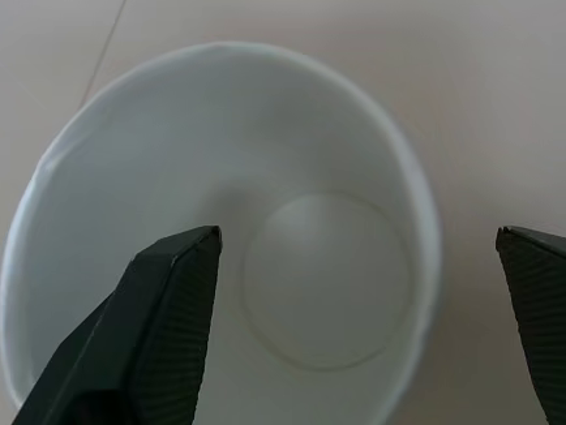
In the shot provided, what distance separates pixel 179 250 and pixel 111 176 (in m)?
0.050

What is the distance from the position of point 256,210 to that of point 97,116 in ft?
0.195

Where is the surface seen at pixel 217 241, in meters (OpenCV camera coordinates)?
(-0.012, 0.006, 0.097)

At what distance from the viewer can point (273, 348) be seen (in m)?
0.146

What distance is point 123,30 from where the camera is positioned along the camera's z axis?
0.724 ft

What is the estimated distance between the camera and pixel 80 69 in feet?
0.732

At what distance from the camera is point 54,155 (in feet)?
0.361

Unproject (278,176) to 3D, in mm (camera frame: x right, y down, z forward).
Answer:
(-1, -10, 148)

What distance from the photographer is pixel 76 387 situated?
2.34 inches

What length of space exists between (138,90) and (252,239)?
6.5 cm

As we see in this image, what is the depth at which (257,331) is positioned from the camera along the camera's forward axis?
0.492 ft

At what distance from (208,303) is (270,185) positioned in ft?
0.214

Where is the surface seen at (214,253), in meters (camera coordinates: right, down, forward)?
(-0.013, 0.008, 0.096)

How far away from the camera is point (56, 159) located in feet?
0.361

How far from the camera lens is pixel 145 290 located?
0.071 metres

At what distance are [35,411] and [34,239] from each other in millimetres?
61

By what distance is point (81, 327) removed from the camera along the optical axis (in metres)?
0.069
